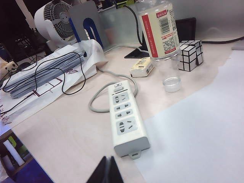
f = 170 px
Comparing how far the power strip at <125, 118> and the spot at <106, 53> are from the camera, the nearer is the power strip at <125, 118>.
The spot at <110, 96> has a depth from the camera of 38.9 centimetres.
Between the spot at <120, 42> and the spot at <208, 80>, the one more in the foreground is the spot at <208, 80>.
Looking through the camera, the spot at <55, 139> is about 39.3 centimetres away.
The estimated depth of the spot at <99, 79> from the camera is 59.9 centimetres.
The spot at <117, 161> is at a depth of 28.4 centimetres.
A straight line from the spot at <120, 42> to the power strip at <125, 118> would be 65.3 centimetres long.
